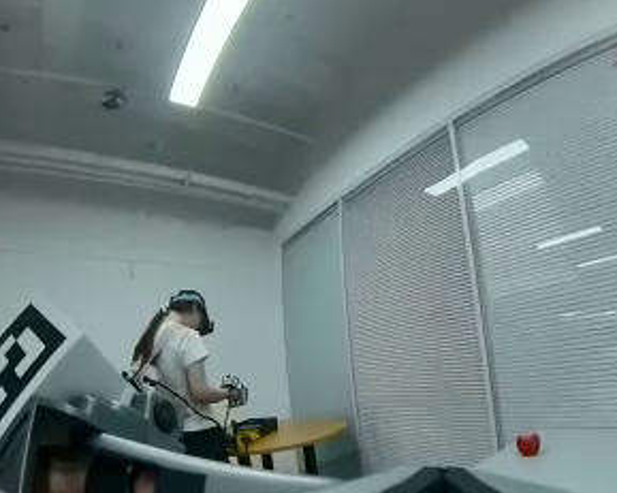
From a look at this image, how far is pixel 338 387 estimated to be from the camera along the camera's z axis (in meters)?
2.293

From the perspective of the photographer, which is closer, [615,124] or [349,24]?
[615,124]

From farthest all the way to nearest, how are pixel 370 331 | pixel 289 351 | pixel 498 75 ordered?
pixel 289 351
pixel 370 331
pixel 498 75

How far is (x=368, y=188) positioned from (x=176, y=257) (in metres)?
1.982

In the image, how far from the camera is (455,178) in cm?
162.4

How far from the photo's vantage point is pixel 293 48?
2803mm

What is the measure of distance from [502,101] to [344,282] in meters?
1.580

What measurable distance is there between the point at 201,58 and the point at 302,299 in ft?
6.507

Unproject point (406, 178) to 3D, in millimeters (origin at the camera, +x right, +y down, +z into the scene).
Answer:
(593, -449, 2006)

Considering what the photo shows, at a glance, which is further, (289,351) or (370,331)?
(289,351)

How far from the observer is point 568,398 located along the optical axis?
860mm

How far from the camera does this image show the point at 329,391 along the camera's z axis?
238.8 centimetres

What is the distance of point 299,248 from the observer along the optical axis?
3201 millimetres

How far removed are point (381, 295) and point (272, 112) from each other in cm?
240.7

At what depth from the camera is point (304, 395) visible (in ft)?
9.040

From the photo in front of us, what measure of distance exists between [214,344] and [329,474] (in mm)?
1539

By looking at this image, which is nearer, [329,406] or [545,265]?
[545,265]

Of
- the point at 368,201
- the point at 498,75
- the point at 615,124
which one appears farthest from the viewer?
the point at 368,201

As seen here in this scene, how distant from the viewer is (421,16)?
7.397 feet

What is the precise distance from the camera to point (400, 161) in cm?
208.1

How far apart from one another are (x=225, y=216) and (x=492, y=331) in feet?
9.755

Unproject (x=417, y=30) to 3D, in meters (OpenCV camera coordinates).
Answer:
(0.680, -1.683, 2.238)

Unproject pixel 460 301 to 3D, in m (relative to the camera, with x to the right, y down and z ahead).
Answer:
(0.726, 0.264, 1.444)
